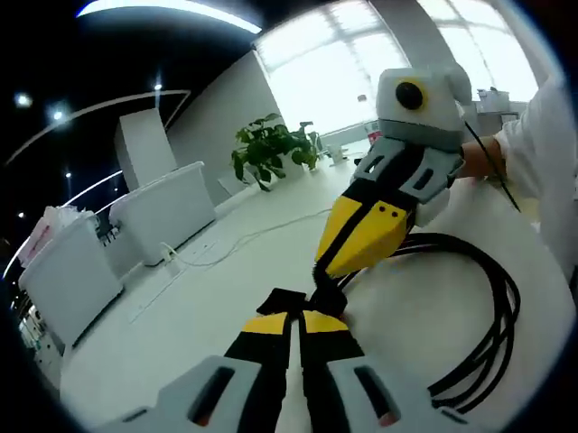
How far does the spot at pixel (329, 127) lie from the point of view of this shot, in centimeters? 217.8
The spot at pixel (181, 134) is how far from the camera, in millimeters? 3220
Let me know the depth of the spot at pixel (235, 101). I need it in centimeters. 244.7
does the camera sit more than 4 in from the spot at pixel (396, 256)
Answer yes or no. Yes
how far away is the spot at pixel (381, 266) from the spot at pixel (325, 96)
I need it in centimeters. 243.7
